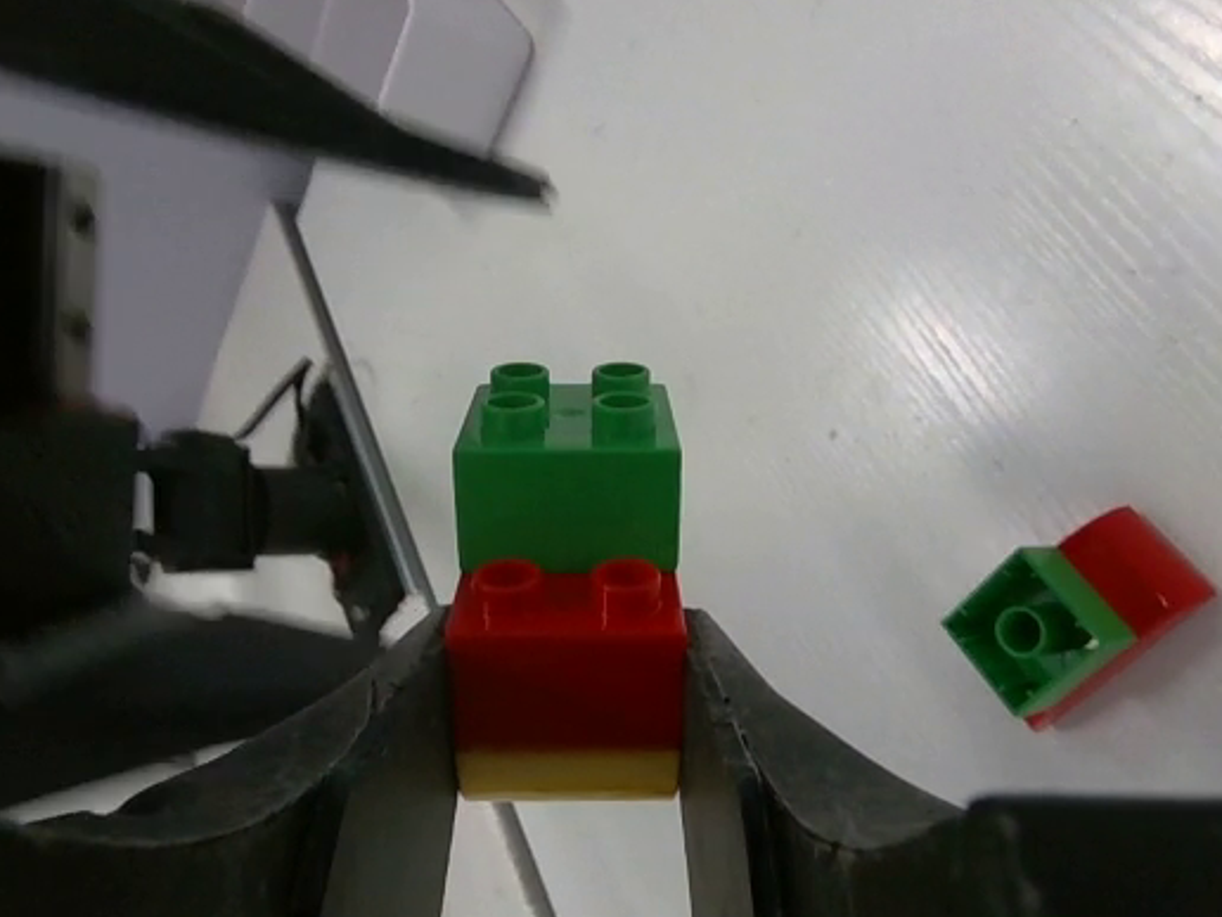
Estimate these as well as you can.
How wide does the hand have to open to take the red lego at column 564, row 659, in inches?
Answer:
1.2 inches
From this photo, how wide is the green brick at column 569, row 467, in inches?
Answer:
1.2 inches
